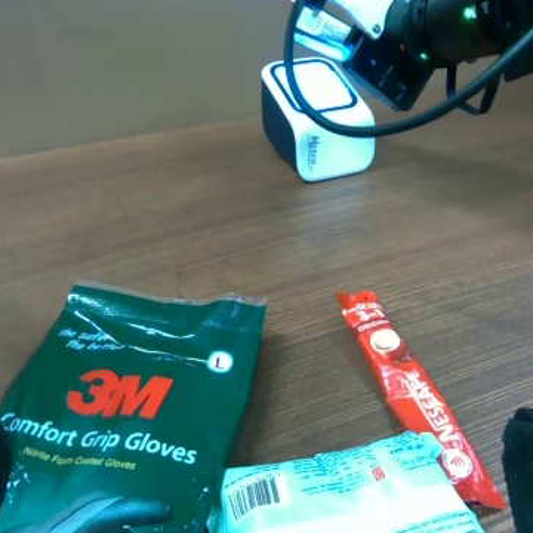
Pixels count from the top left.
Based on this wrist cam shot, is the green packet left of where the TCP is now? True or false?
true
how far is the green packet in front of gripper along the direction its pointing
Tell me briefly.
Something like 13.0 centimetres.
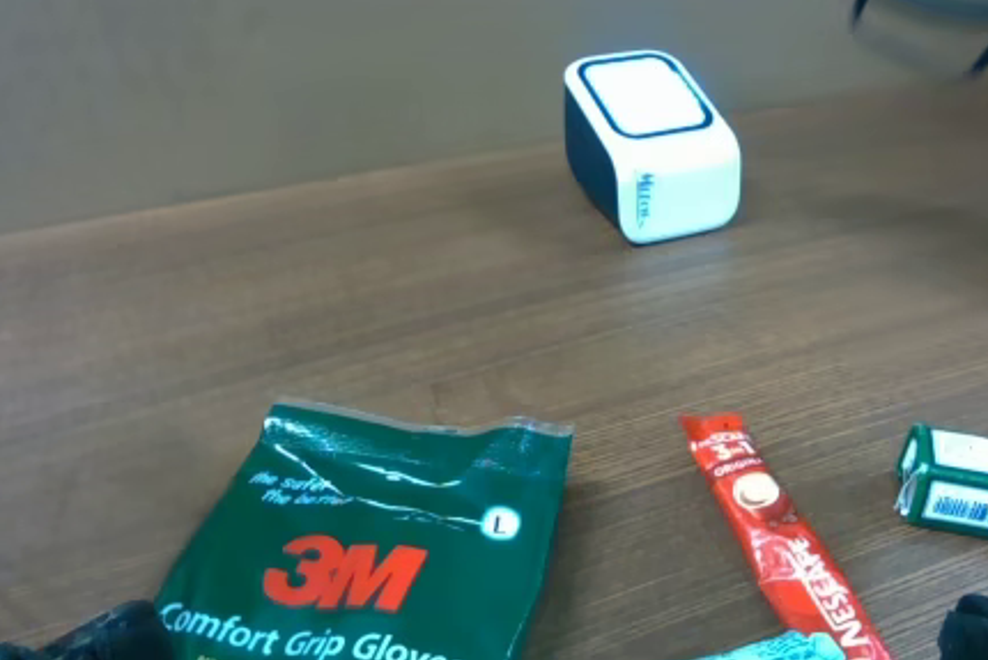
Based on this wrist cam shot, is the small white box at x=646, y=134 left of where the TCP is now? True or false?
false
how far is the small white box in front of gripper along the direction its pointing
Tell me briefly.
Something like 41.5 centimetres.
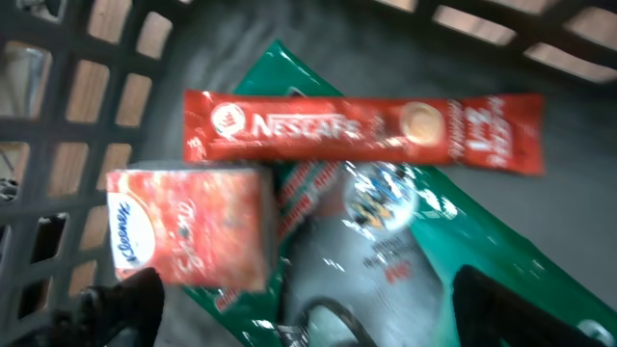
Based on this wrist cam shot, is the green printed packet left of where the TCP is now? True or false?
false
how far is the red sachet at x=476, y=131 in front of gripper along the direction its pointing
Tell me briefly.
Something like 5.8 centimetres.
